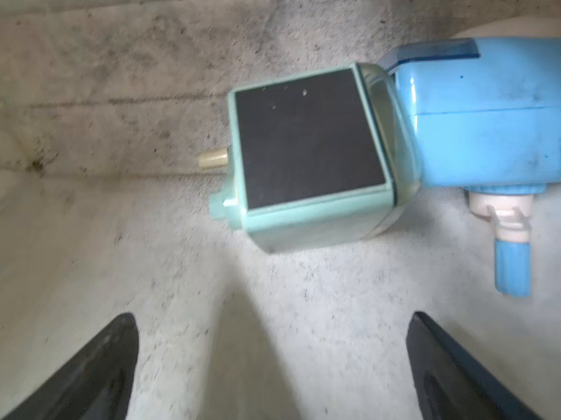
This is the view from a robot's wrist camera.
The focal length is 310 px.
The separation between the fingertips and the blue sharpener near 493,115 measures 106 mm.
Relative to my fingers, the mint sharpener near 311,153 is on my right.
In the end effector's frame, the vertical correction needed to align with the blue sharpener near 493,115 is 52 mm up.
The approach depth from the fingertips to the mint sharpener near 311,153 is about 28 mm.
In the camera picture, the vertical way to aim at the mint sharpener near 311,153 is up.
